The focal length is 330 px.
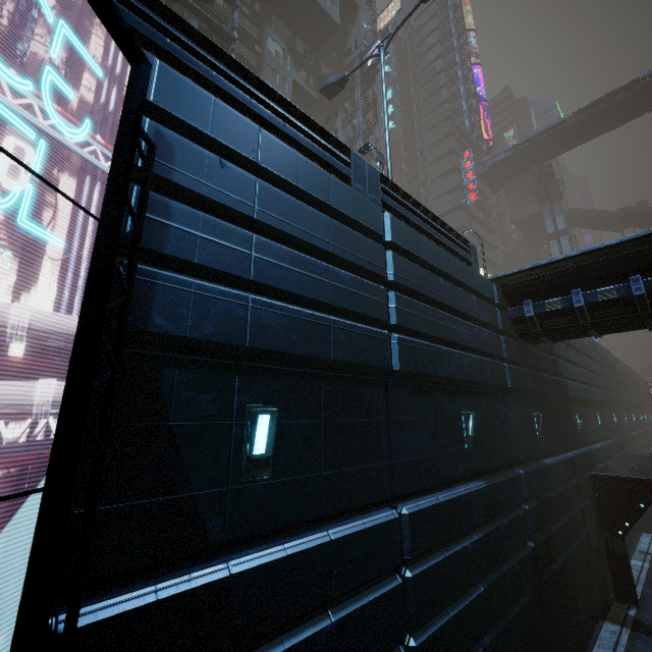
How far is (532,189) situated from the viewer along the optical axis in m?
47.1

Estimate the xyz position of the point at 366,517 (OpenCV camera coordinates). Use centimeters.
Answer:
(64, 304, 519)

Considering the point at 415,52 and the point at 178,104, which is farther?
the point at 415,52

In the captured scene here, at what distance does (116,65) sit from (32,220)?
2187 mm

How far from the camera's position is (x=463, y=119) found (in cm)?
4569

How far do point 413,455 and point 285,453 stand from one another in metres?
3.12

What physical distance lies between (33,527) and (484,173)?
55.5 meters

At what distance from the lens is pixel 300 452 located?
15.3ft

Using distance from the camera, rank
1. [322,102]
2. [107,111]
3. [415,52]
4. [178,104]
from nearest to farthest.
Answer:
[107,111], [178,104], [322,102], [415,52]

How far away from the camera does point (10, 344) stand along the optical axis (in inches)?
112

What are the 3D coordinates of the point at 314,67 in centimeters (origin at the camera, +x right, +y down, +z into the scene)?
(-112, -2467, 3114)

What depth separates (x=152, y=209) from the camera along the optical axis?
371 centimetres

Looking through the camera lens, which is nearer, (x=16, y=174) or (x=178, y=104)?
(x=16, y=174)

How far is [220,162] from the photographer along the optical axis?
176 inches

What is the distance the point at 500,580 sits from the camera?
7438mm

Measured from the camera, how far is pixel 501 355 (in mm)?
10273

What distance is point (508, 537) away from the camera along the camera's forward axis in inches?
320

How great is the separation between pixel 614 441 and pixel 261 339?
26476 millimetres

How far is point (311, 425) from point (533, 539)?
8974 mm

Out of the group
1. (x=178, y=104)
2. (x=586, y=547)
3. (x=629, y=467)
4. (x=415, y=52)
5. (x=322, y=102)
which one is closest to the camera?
(x=178, y=104)

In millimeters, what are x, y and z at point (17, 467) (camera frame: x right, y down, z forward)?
(-2583, 1183, 2732)

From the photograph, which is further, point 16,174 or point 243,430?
point 243,430

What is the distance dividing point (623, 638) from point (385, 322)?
15134 mm
